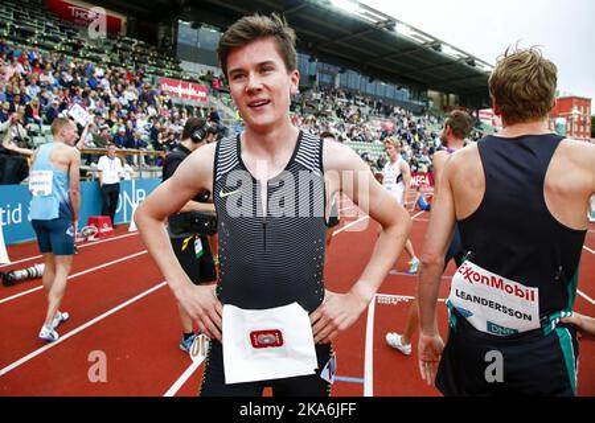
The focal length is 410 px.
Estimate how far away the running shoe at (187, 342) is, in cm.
368.0
